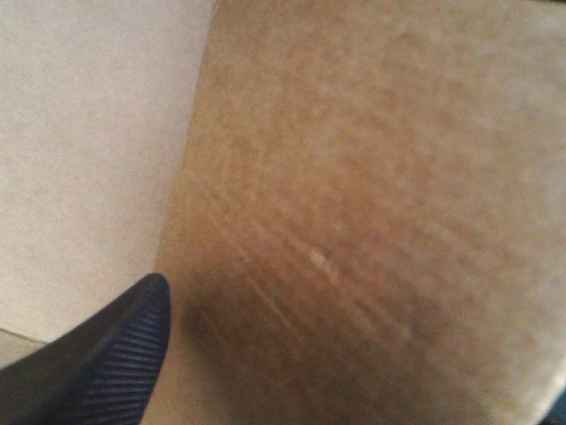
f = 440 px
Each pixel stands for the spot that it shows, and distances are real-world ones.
Measured point to point, point (x=308, y=130) and point (x=496, y=158) are 4 centimetres apart.
Of point (x=496, y=158) and point (x=354, y=70), the camera is farther from point (x=354, y=70).
The real-world distance between point (x=151, y=42) and point (x=100, y=405) is approximately 14 centimetres.
Point (x=308, y=130) is at a depth of 9 centimetres.
Of point (x=151, y=42) and point (x=110, y=359), the camera is farther from point (x=151, y=42).
The z-distance from the camera to point (x=54, y=380) is 7 centimetres.
The distance separating point (x=54, y=380) and point (x=354, y=70) is roughly 7 centimetres.
The camera sees point (x=100, y=405) at a depth of 8 centimetres.
